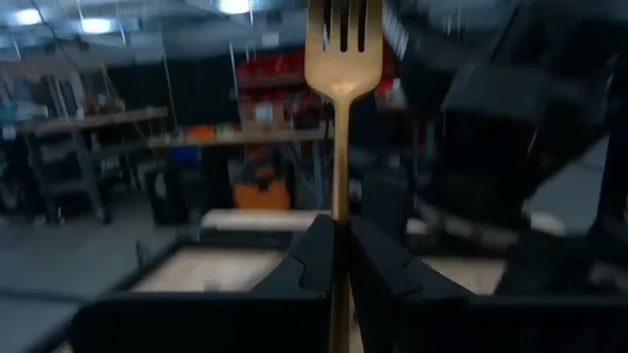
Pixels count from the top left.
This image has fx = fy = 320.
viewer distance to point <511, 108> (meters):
0.151
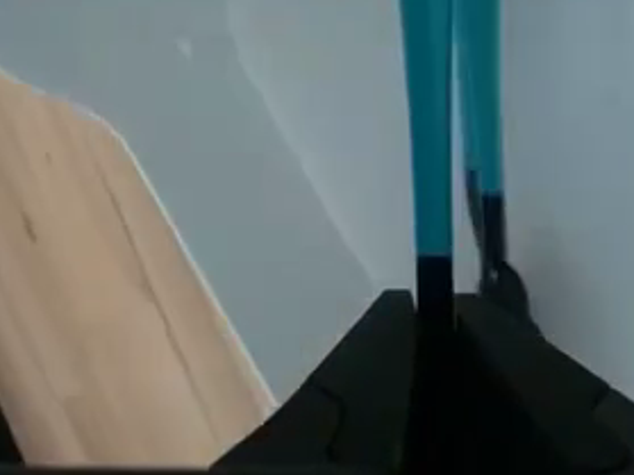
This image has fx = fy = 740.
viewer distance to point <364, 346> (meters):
0.085
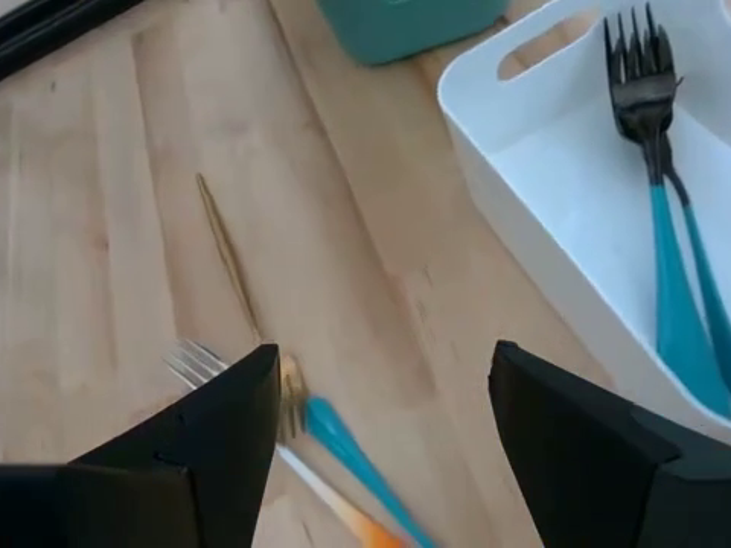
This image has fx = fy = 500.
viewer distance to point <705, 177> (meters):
0.263
